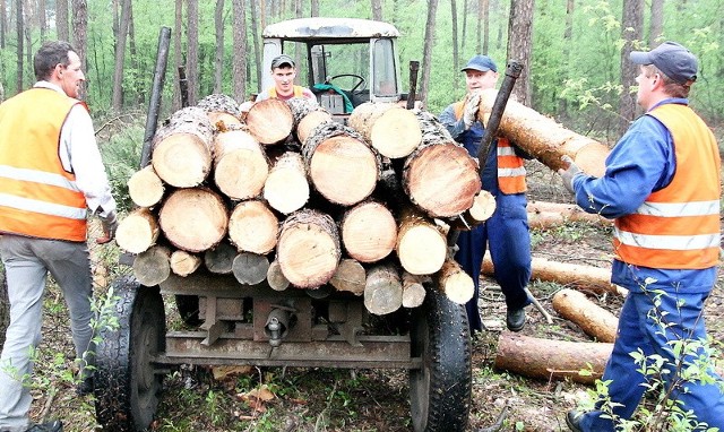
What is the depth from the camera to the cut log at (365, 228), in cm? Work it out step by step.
Edges: (368, 200), (368, 263)
True span across the view ≈ 31.1 cm
Apparent span = 263 − 200 = 63 px
Focal length ≈ 590 px
Distance = focal length × true span / apparent span = 590 × 31.1 / 63 = 291.3 cm
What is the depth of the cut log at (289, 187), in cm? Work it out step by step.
Edges: (287, 151), (287, 215)
True span across the view ≈ 31.5 cm
Apparent span = 215 − 151 = 64 px
Distance = focal length × true span / apparent span = 590 × 31.5 / 64 = 290.4 cm
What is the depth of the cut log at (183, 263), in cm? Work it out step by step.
Edges: (169, 262), (201, 262)
True span across the view ≈ 16.1 cm
Apparent span = 201 − 169 = 32 px
Distance = focal length × true span / apparent span = 590 × 16.1 / 32 = 296.8 cm
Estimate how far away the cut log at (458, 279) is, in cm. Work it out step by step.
Edges: (441, 268), (471, 299)
True span across the view ≈ 20.9 cm
Apparent span = √((471 − 441)² + (299 − 268)²) = 43 px
Distance = focal length × true span / apparent span = 590 × 20.9 / 43 = 286.8 cm
